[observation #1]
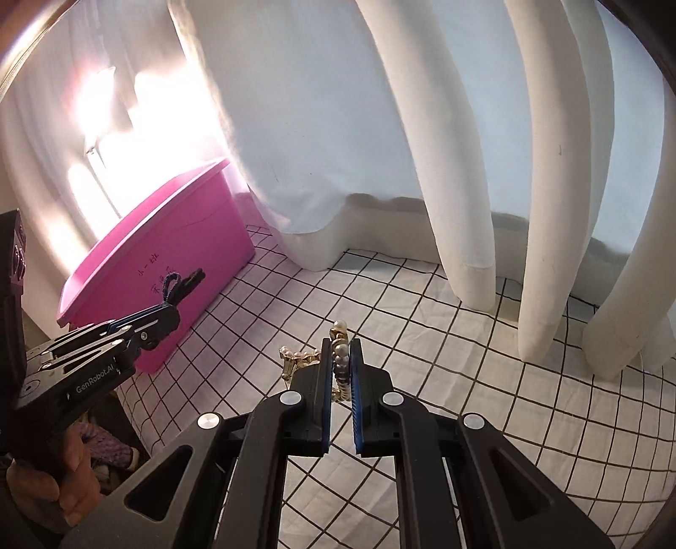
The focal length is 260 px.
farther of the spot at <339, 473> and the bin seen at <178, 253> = The bin seen at <178, 253>.
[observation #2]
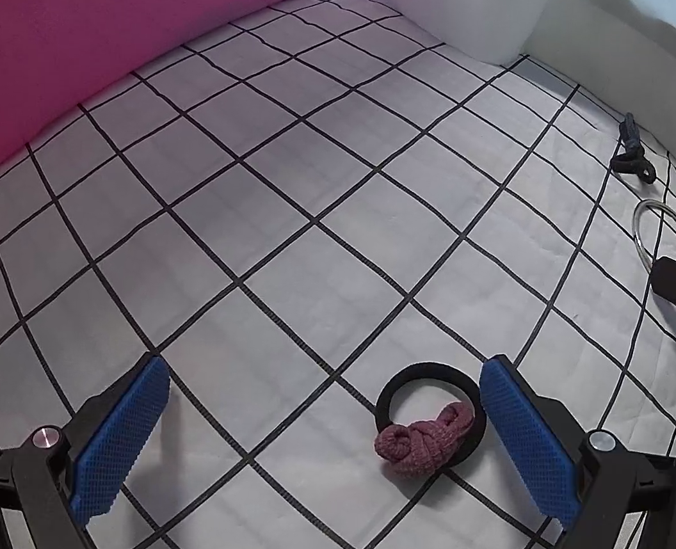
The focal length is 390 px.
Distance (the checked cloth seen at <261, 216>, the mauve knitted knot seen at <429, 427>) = 0.10m.
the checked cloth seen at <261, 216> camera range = 0.15m.
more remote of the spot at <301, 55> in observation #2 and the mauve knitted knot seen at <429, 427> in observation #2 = The spot at <301, 55> in observation #2.
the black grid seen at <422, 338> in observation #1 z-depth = 0.26m.
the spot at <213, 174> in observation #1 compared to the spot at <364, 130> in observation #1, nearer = The spot at <364, 130> in observation #1.
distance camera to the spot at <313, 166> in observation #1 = 0.26m.
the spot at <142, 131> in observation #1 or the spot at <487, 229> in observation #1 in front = The spot at <487, 229> in observation #1.
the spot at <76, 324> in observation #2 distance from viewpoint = 0.12m.
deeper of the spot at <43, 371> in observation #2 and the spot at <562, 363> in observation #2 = The spot at <562, 363> in observation #2.
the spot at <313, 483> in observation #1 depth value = 0.19m.
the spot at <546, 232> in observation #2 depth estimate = 0.16m.
